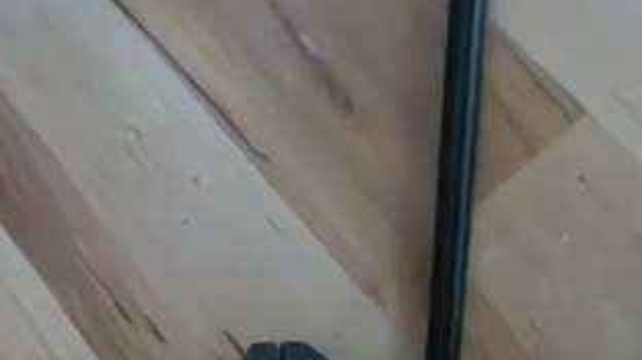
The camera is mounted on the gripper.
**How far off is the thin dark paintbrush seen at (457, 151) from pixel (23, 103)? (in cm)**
7.7

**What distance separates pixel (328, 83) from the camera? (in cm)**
11.3

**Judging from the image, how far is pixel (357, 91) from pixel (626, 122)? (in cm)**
4.0

